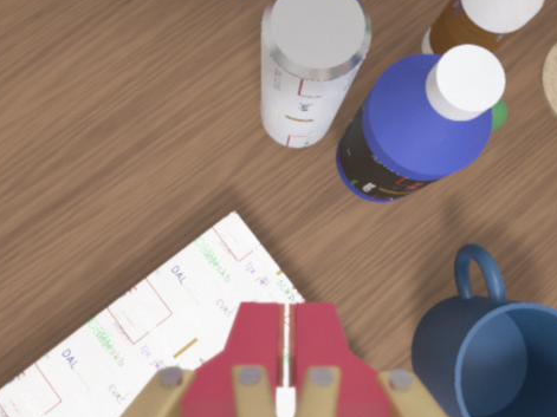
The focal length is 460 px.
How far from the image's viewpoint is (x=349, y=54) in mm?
213

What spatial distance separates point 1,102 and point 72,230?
110mm

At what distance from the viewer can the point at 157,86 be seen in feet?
1.134

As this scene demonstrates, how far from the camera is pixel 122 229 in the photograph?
0.332 metres

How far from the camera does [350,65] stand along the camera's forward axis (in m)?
0.215

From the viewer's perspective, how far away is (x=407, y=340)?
0.330 m

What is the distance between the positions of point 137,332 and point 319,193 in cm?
15.6

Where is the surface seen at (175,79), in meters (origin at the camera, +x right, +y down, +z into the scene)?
(-0.078, -0.097, 0.347)

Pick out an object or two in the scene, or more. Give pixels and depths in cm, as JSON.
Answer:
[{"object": "bottle", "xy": [420, 123], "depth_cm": 21.7}, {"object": "mug", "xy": [509, 369], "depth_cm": 32.7}, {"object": "book", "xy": [120, 362], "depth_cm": 28.8}, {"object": "can", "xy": [310, 57], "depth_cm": 21.2}]

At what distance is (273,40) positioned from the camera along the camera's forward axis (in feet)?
0.698

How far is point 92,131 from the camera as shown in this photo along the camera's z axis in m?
0.340

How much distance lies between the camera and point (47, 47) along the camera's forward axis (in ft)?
1.135

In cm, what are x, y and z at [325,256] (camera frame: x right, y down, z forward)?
(3.4, 3.5, 33.5)
